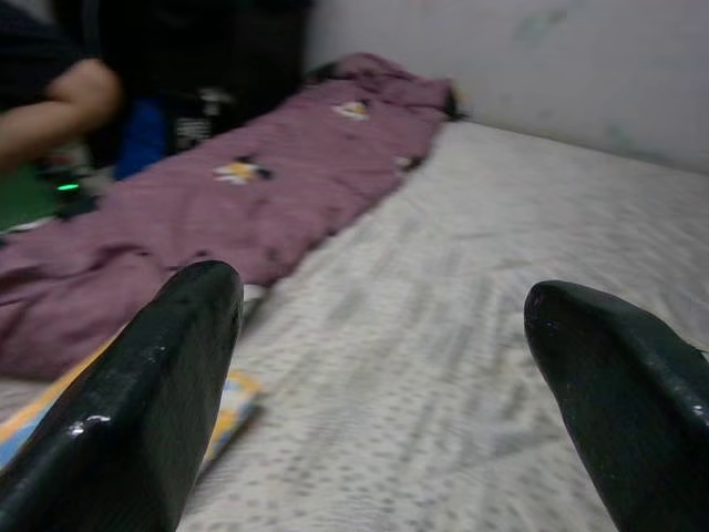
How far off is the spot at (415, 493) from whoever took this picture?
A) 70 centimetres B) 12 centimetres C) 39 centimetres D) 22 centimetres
C) 39 centimetres
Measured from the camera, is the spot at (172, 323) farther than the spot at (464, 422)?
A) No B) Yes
A) No
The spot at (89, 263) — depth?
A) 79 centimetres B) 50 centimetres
B) 50 centimetres
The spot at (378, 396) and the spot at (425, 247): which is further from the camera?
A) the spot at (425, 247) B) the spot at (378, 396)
A) the spot at (425, 247)
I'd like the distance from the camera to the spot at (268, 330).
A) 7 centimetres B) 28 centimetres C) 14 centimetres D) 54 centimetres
D) 54 centimetres
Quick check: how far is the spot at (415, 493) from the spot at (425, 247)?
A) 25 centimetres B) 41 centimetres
B) 41 centimetres
